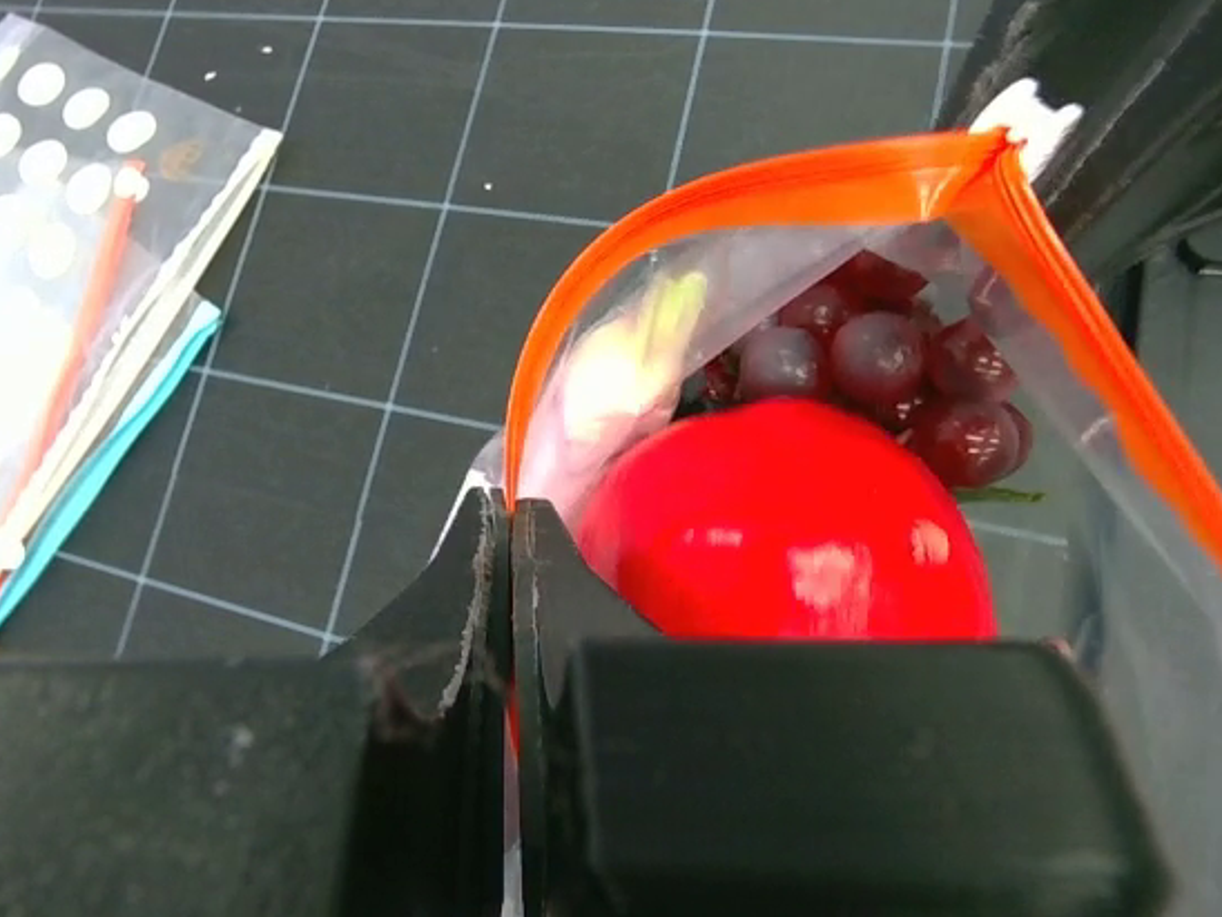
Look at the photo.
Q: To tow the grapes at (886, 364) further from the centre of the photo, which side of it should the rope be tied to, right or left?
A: right
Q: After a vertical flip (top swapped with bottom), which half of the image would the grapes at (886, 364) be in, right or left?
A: right
